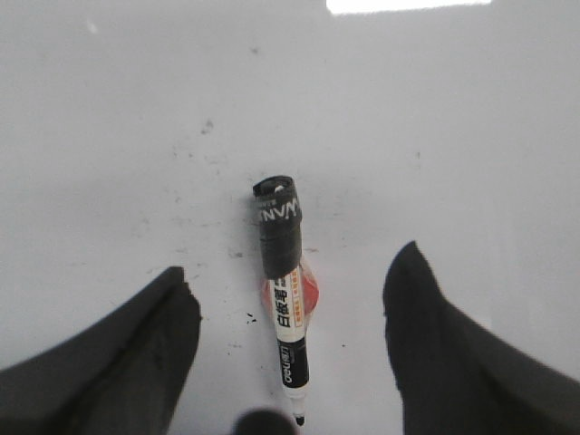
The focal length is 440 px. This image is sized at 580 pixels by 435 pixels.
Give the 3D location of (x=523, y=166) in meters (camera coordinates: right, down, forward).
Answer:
(0.112, -0.015, 0.215)

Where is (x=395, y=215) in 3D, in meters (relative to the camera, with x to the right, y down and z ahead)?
(0.053, 0.009, 0.226)

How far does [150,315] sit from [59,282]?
0.176 meters

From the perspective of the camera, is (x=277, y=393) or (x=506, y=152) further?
(x=277, y=393)

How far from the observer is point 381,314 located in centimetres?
24.8

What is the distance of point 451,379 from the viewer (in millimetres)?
80

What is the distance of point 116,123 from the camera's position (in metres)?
0.209

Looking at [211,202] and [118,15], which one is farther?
[211,202]

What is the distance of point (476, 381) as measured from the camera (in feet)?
0.237

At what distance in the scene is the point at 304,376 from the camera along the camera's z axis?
23.2cm

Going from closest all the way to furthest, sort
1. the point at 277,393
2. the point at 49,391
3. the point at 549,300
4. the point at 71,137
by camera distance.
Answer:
the point at 49,391, the point at 71,137, the point at 549,300, the point at 277,393

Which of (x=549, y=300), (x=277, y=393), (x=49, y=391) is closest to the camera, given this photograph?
(x=49, y=391)

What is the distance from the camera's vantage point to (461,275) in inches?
9.39

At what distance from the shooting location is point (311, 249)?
234mm

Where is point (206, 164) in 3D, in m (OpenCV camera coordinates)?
(-0.041, -0.016, 0.216)

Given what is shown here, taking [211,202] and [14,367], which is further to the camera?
[211,202]

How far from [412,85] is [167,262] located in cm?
15.1

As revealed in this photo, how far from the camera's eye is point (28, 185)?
0.221 m

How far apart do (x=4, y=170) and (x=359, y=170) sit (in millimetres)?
173

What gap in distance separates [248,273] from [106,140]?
9.8 cm

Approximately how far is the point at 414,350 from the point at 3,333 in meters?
0.250

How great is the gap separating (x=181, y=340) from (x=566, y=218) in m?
0.202

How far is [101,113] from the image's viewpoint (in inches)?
8.15
